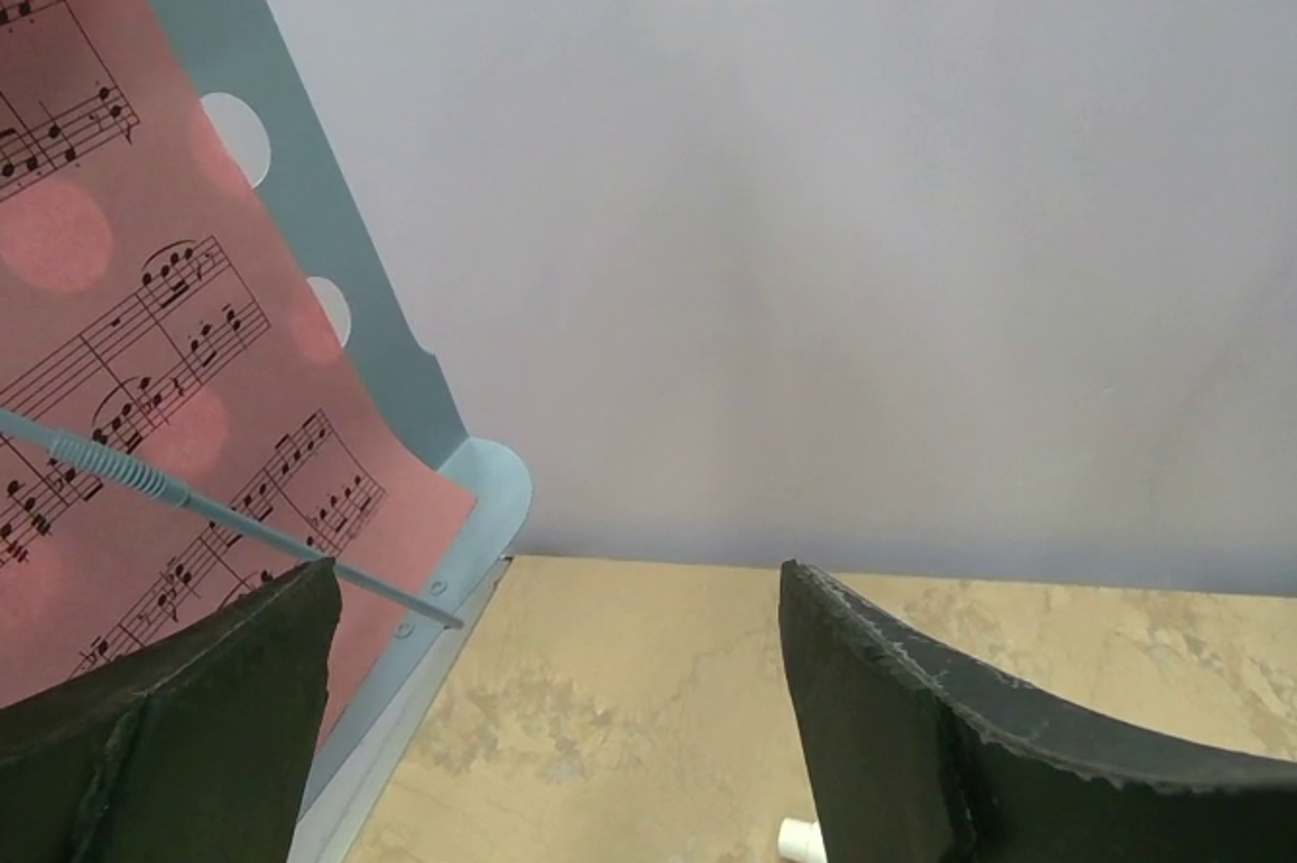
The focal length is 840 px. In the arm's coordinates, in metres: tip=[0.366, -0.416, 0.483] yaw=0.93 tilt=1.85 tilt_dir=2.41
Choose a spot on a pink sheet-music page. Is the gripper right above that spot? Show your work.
Pink sheet-music page: at (26, 244)
Where the gripper would land: below the image
Error right in the image ≈ -0.077 m
Error up in the image ≈ 0.033 m
Image right, in the arm's axes = (cos(yaw), sin(yaw)) = (cos(0.93), sin(0.93)) = (0.598, 0.802)
Image up, in the arm's axes = (-sin(yaw), cos(yaw)) = (-0.802, 0.598)
Move = error right * image right + error up * image up = -0.077 * (0.598, 0.802) + 0.033 * (-0.802, 0.598) = (-0.073, -0.042) m
New position = tip + move = (0.366, -0.416) + (-0.073, -0.042) = (0.293, -0.458) m
Length of the move = sqrt((-0.073)^2 + (-0.042)^2) = 0.084 m
Lined up (within 0.02 m)? 0.084 >= 0.02, so no
